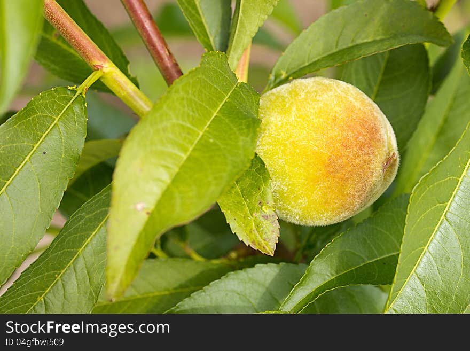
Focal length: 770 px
Tell me the distance from the viewpoint to the green leaf near (179,161). (in meters) Digits only.
Answer: 0.249
Not the length, the width: how wide is the green leaf near (179,161)? (in meters) Digits only.
Answer: 0.035
check: width of the yellow peach near (324,149) < 0.03 m?
Answer: nope
How far apart, point to point, are the yellow peach near (324,149) and the green leaf near (179,161)? (in meters) Digits only.
Answer: 0.075
